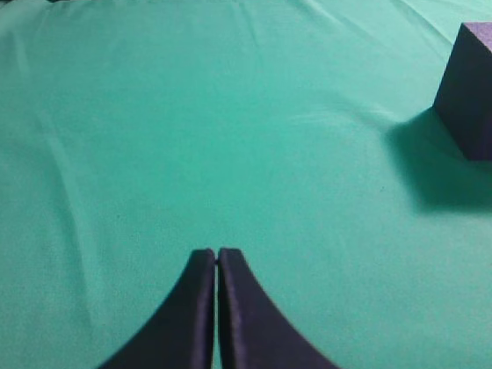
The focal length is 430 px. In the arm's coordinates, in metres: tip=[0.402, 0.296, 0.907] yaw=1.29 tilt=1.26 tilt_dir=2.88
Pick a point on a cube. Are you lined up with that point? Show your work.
Cube: pixel (467, 89)
Going straight down, the gripper lands: below the image
Gap right in the image ≈ 0.187 m
Gap up in the image ≈ 0.225 m
Image right, in the arm's axes = (cos(yaw), sin(yaw)) = (cos(1.29), sin(1.29)) = (0.277, 0.961)
Image up, in the arm's axes = (-sin(yaw), cos(yaw)) = (-0.961, 0.277)
Move = gap right * image right + gap up * image up = 0.187 * (0.277, 0.961) + 0.225 * (-0.961, 0.277) = (-0.164, 0.242) m
Target = tip + move = (0.402, 0.296) + (-0.164, 0.242) = (0.238, 0.538) m
Length of the move = sqrt((-0.164)^2 + 0.242^2) = 0.292 m
Lined up (within 0.02 m)? 0.292 >= 0.02, so no
